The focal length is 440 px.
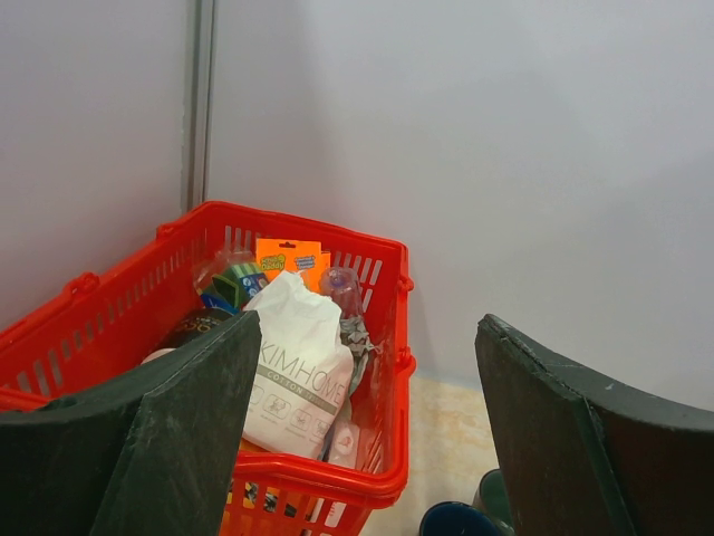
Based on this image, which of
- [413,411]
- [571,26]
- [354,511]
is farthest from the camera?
[413,411]

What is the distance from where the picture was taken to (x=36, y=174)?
386mm

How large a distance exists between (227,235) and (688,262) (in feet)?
2.318

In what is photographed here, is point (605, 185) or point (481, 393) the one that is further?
point (481, 393)

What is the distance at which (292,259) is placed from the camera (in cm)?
62.3

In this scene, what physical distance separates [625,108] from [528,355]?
61.5cm

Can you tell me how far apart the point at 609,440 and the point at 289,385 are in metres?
0.361

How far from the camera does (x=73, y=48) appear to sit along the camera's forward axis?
0.395 meters

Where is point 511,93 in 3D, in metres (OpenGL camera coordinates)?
(0.201, 0.237, -0.586)

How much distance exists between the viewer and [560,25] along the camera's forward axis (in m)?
0.547

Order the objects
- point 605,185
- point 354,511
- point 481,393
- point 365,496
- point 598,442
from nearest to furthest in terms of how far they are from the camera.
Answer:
point 598,442
point 365,496
point 354,511
point 605,185
point 481,393

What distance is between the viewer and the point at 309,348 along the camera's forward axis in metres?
0.418

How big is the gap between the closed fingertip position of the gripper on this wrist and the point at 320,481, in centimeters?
17.0

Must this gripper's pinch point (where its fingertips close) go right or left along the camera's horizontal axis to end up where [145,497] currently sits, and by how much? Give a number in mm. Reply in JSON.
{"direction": "left", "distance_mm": 39}

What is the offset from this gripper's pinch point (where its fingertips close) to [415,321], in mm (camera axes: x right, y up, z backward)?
(90, -71, -601)

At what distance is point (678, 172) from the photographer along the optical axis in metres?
0.604

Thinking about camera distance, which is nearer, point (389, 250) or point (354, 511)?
point (354, 511)

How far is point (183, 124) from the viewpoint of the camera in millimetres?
627

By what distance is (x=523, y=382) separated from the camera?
3.99 inches

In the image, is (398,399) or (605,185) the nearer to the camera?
(398,399)

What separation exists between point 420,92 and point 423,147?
7.6cm

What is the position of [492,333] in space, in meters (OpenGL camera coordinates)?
(0.038, -0.019, -0.127)

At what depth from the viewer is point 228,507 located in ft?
1.028

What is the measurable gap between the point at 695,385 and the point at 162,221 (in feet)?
2.993

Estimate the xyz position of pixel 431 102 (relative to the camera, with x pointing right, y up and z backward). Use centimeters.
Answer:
(9.5, 23.1, -60.2)

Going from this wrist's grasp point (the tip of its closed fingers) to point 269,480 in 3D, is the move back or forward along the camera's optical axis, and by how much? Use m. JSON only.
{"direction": "forward", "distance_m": 0.127}

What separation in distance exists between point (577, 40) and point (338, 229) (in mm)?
406
